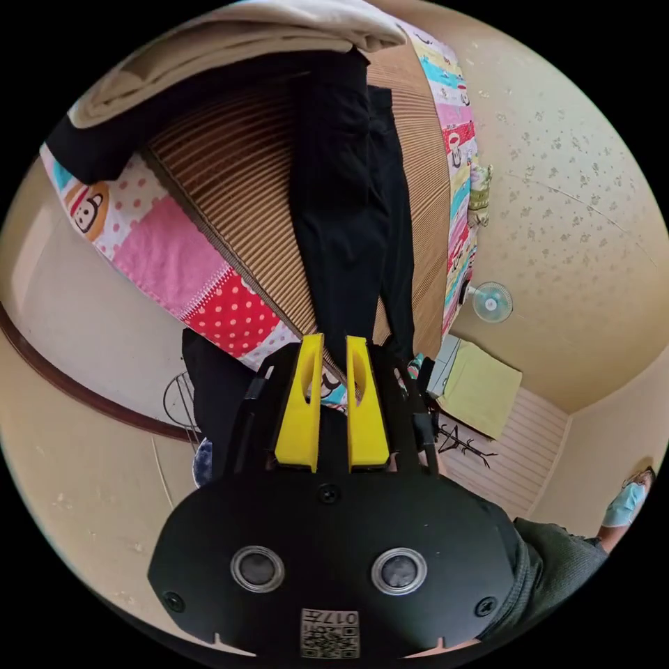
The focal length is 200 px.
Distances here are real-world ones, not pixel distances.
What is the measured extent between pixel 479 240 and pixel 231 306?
1.837m

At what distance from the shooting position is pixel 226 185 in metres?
0.169

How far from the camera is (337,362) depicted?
0.455 meters

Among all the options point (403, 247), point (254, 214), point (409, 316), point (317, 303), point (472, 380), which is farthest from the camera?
point (472, 380)

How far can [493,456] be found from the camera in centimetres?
179.2

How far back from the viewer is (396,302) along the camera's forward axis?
589 millimetres

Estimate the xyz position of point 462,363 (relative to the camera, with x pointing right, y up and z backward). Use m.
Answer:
(1.622, -0.281, -2.233)

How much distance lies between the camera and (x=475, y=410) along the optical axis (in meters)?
2.004

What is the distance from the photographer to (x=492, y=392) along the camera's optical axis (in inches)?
78.88

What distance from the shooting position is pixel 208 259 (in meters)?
0.202

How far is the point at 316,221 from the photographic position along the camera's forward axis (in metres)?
0.264

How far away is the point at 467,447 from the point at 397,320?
7.982ft

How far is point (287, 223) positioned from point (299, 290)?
4.34 inches

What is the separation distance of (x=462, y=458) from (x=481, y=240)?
248.1 cm

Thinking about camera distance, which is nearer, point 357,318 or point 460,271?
point 357,318

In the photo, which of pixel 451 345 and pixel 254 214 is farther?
pixel 451 345

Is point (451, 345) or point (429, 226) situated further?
point (451, 345)

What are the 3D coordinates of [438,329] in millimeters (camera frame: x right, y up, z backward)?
(716, 86, -1274)

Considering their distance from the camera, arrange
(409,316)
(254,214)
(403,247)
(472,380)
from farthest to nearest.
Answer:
(472,380), (409,316), (403,247), (254,214)

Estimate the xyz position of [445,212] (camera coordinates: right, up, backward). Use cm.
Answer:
(45.0, 53.1, -63.5)

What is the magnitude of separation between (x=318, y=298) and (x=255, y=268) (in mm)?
123

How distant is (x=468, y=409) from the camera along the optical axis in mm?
2035

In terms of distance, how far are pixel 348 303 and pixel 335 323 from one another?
4.7 centimetres
